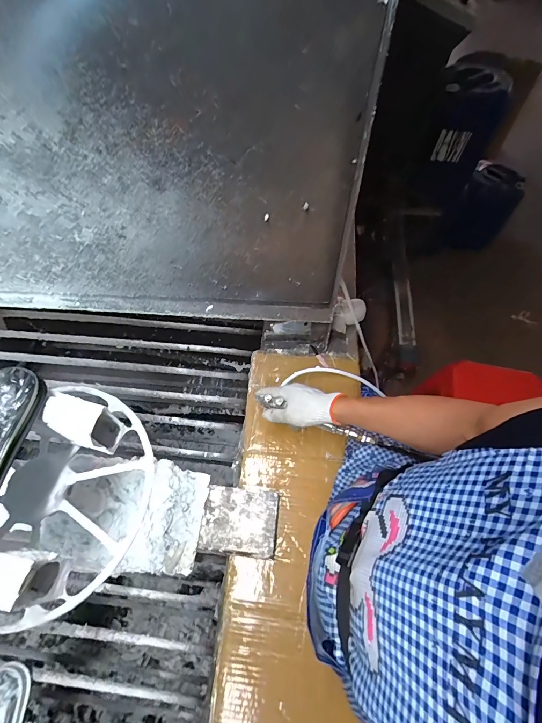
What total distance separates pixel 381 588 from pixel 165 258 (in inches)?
22.37

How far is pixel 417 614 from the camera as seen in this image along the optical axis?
24.3 centimetres

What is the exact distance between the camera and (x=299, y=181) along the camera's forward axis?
0.437 m

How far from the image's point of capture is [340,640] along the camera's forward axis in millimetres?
365

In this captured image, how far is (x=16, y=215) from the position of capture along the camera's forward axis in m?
0.539

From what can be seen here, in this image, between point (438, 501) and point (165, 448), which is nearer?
point (438, 501)

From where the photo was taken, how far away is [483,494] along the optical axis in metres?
0.256

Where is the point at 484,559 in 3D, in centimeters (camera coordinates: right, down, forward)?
(14.0, 13.0, 21.3)

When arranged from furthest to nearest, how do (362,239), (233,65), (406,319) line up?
(362,239) > (406,319) > (233,65)

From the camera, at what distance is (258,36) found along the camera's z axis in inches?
12.49

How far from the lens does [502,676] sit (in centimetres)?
17.6

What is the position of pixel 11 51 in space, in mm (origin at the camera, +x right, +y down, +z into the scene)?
(-275, -327, 344)

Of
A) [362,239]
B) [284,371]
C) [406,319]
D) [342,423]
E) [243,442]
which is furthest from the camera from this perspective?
[362,239]

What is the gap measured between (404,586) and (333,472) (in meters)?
0.385

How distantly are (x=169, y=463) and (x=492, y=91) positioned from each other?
1.568 m

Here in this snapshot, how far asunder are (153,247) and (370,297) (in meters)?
1.339

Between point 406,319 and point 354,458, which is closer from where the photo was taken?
point 354,458

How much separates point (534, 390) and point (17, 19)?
4.432 feet

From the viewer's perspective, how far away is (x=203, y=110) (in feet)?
1.210

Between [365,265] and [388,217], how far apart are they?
0.802 ft

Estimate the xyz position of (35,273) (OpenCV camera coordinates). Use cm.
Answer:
(-47.7, -17.8, 65.9)

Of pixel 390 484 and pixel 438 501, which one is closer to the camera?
pixel 438 501

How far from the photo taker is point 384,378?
1503 millimetres
